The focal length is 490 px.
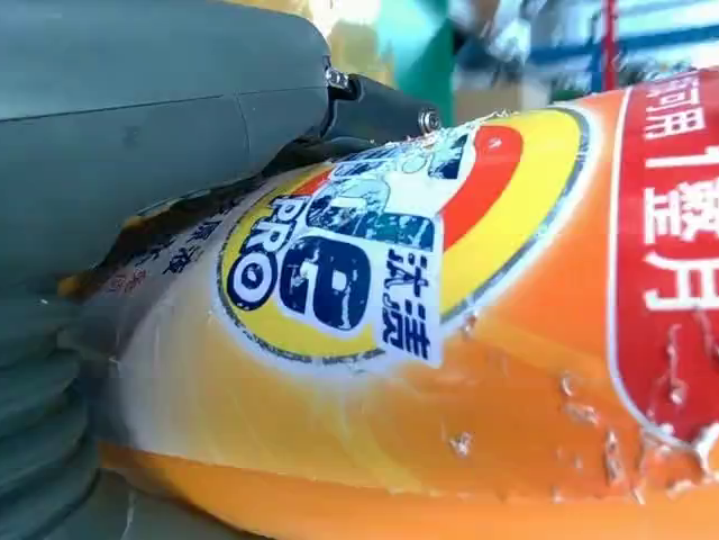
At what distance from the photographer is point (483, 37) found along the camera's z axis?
2.432ft

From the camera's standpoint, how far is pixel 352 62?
51.7 cm

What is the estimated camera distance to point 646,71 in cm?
318.8

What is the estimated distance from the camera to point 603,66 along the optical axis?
6.863 feet
